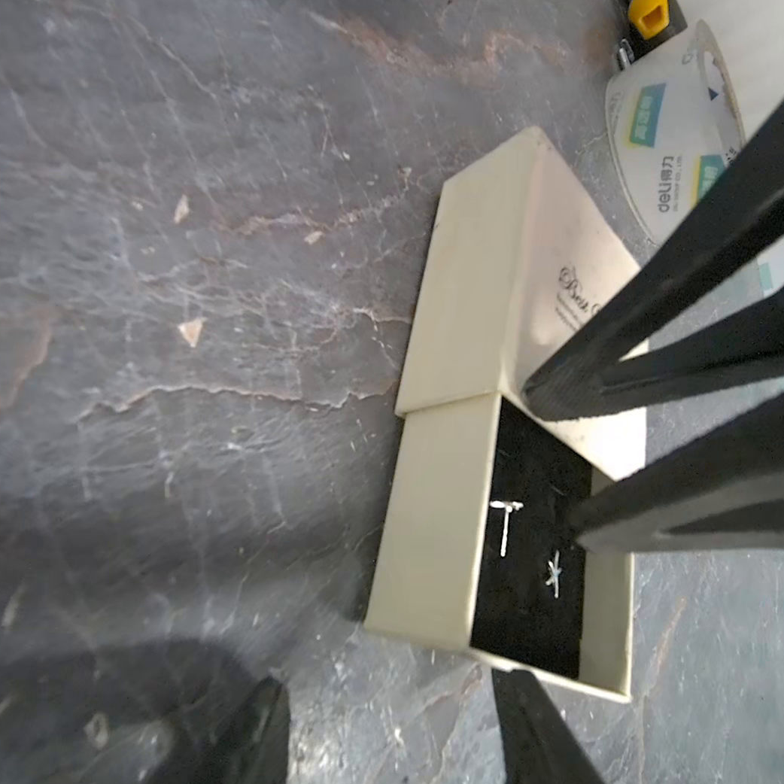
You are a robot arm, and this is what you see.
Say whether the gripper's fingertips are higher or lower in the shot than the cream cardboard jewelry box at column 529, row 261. In the shot, the gripper's fingertips appear lower than the cream cardboard jewelry box at column 529, row 261.
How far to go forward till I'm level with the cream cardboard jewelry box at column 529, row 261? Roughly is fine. 7 centimeters or so.
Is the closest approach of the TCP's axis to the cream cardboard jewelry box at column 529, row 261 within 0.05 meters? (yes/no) No
